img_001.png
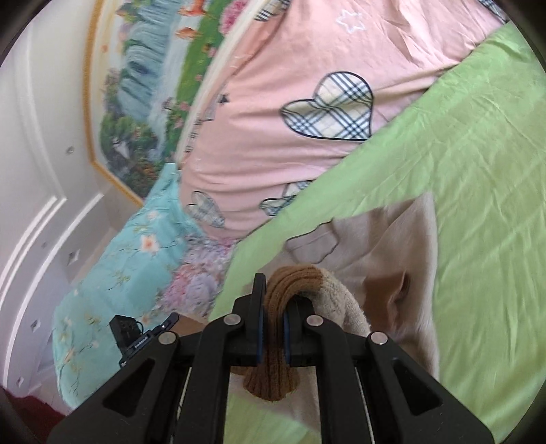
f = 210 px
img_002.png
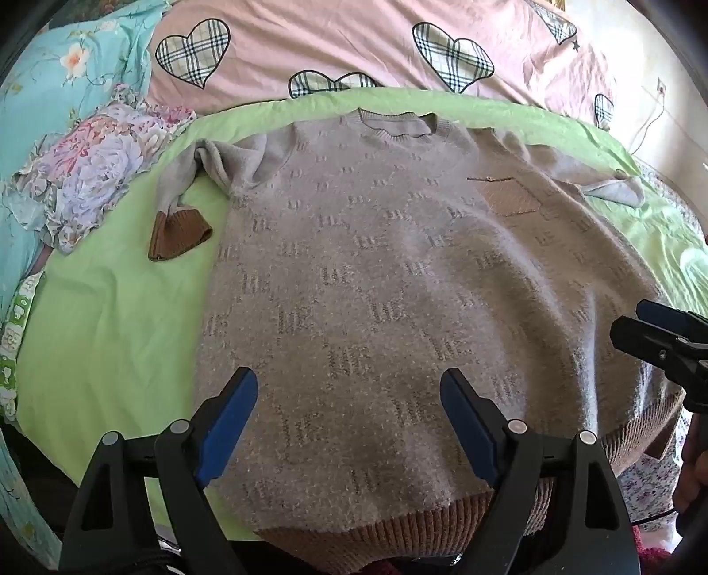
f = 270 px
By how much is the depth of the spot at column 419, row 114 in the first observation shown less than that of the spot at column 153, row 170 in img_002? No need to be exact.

12 centimetres

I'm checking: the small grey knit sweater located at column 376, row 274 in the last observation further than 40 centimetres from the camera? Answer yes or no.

No

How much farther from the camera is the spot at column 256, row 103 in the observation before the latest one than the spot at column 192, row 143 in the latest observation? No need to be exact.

12 centimetres

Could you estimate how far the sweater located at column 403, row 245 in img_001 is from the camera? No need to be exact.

22 centimetres

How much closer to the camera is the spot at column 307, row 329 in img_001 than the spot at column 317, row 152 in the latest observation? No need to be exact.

27 centimetres

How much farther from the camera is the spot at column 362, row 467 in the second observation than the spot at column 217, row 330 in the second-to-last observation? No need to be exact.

6 centimetres

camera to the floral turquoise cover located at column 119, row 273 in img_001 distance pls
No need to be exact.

67 centimetres

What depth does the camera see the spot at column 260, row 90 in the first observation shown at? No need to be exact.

41 centimetres

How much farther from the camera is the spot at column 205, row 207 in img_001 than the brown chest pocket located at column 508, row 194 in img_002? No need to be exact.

48 centimetres

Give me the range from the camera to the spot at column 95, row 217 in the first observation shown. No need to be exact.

201 centimetres

